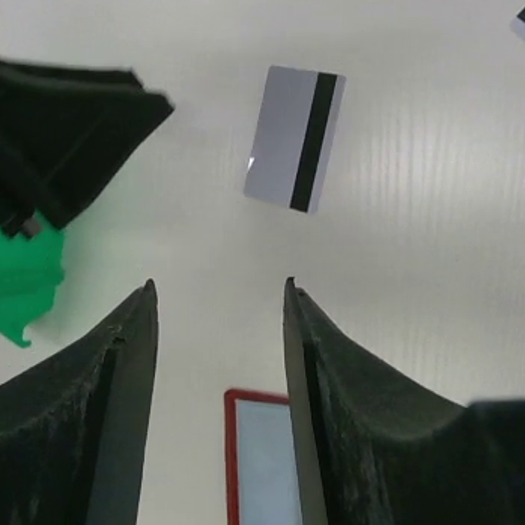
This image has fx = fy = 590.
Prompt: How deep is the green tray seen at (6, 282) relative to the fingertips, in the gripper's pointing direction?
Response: Looks like 16.8cm.

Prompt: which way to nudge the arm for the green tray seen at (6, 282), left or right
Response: Left!

